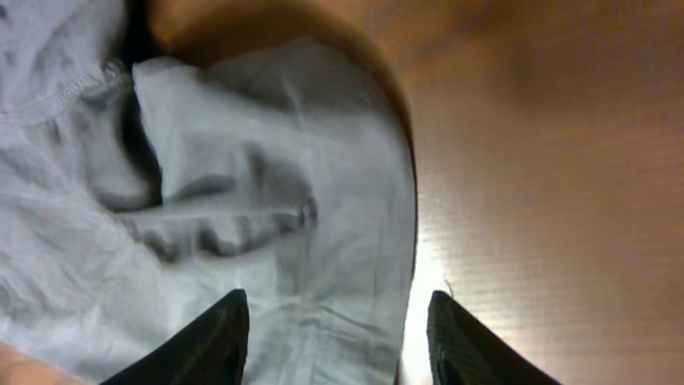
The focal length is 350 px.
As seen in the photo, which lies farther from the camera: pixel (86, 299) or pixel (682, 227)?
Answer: pixel (86, 299)
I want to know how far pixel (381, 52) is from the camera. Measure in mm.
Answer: 161
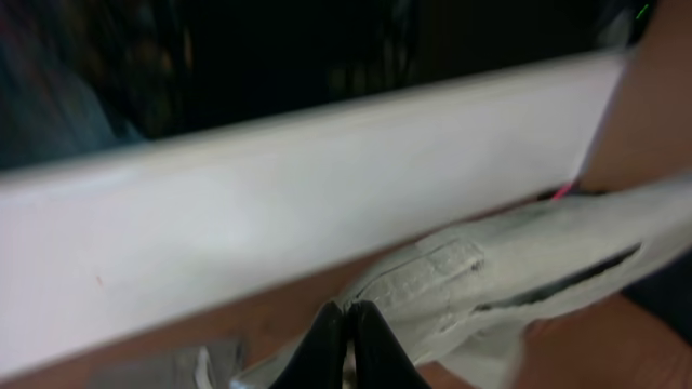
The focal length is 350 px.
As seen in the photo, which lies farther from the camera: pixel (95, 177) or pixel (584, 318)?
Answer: pixel (584, 318)
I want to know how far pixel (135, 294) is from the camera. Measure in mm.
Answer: 688
